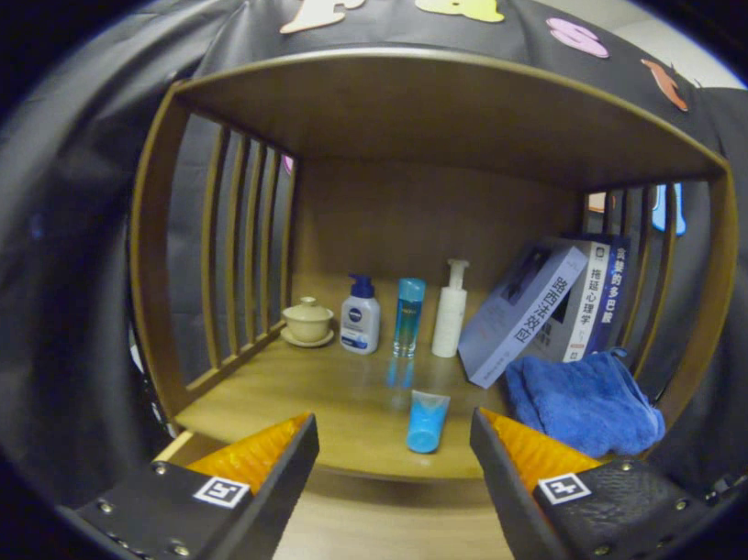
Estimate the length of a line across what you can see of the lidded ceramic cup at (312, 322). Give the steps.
Real size ≈ 7.6 cm
Edge pixels: (284, 322), (331, 322)
Size in pixels = 331 - 284 = 47 px
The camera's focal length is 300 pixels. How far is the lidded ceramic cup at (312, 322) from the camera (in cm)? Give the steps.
Distance = focal length × real size / size in pixels = 300 × 7.6 / 47 = 48.5 cm
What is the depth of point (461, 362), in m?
0.478
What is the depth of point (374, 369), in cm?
43.0
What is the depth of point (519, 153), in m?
0.345
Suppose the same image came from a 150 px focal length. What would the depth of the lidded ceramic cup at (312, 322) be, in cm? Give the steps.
Distance = focal length × real size / size in pixels = 150 × 7.6 / 47 = 24.3 cm
